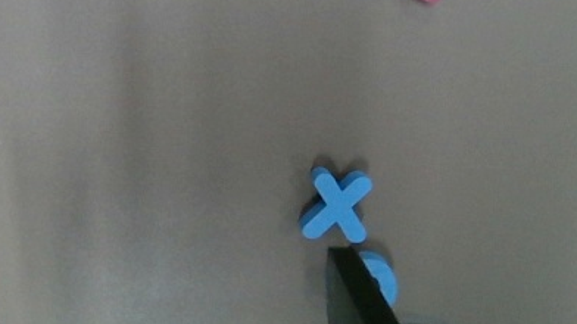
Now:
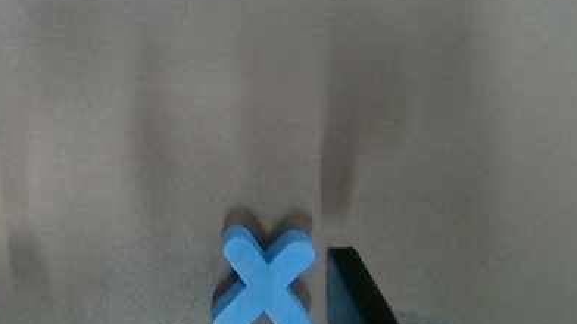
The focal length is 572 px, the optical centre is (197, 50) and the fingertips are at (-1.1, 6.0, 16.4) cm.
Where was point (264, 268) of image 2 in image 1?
[338, 194]
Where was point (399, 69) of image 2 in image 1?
[435, 71]
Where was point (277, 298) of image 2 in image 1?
[345, 213]
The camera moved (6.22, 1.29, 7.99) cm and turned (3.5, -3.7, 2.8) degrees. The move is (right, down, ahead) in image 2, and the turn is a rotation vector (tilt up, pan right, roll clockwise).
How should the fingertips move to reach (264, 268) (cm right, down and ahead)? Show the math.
Match in image 1: (338, 194)
Lens distortion: small
Corrected for the turn = (338, 194) rotated by (-3.5, 3.7, -2.8) degrees = (389, 227)
Parallax in x = 389 - 264 = 125 px
Pixels from centre = 389 - 197 = 192 px
Depth = (focal length * move right - pixels from centre * move ahead) / parallax = (572 * 6.22 - 192 * 7.99) / 125 = (3557.84 - 1534.08) / 125 = 2023.76 / 125 = 16.2 cm
Right of the camera = (x - centre x) * depth / focal length = (264 - 197) * 16.2 / 572 = 1.9 cm
Down from the camera = (y - centre y) * depth / focal length = (268 - 50) * 16.2 / 572 = 6.2 cm
Offset = (right, down, depth) - fingertips = (1.9, 6.2, 16.2) - (-1.1, 6.0, 16.4) = (3.0, 0.2, -0.2) cm
Between the fingers? maybe
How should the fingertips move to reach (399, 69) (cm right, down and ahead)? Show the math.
Match in image 1: (435, 71)
Lens distortion: small
Corrected for the turn = (435, 71) rotated by (-3.5, 3.7, -2.8) degrees = (482, 94)
Parallax in x = 482 - 399 = 83 px
Pixels from centre = 482 - 197 = 285 px
Depth = (focal length * move right - pixels from centre * move ahead) / parallax = (572 * 6.22 - 285 * 7.99) / 83 = (3557.84 - 2277.15) / 83 = 1280.69 / 83 = 15.4 cm
Right of the camera = (x - centre x) * depth / focal length = (399 - 197) * 15.4 / 572 = 5.4 cm
Down from the camera = (y - centre y) * depth / focal length = (69 - 50) * 15.4 / 572 = 0.5 cm
Offset = (right, down, depth) - fingertips = (5.4, 0.5, 15.4) - (-1.1, 6.0, 16.4) = (6.5, -5.5, -1.0) cm
Between the fingers? no
